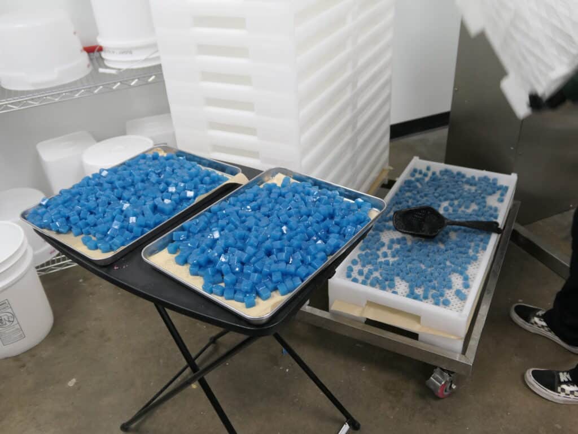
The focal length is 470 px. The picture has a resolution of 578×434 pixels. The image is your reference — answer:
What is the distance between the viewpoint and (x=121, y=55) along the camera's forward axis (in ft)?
5.27

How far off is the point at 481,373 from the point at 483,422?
171 millimetres

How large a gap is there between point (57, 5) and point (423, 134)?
6.71 feet

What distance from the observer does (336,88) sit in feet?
4.83

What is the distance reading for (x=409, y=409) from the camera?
1321 mm

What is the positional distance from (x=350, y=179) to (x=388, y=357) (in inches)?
25.9

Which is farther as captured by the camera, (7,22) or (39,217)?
(7,22)

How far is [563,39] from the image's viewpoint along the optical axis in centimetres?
66

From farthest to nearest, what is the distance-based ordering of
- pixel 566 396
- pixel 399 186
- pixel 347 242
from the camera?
pixel 399 186
pixel 566 396
pixel 347 242

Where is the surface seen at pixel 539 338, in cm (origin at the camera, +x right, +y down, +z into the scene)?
(81, 39, 152)

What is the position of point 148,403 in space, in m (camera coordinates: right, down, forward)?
(-0.40, 0.53, 1.32)

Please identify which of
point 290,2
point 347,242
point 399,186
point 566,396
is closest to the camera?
point 347,242

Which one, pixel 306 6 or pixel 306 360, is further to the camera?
pixel 306 360

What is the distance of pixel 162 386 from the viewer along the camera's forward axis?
1.44 meters

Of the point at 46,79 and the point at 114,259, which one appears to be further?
the point at 46,79

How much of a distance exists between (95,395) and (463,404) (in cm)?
109

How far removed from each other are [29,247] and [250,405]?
0.89m

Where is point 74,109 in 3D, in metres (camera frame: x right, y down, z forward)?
(-0.88, -0.44, 1.92)

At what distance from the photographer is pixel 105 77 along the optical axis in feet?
5.18

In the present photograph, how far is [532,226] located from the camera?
201cm

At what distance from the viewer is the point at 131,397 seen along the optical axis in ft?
4.65

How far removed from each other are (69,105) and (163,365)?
113cm

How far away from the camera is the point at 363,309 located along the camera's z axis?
1369 mm
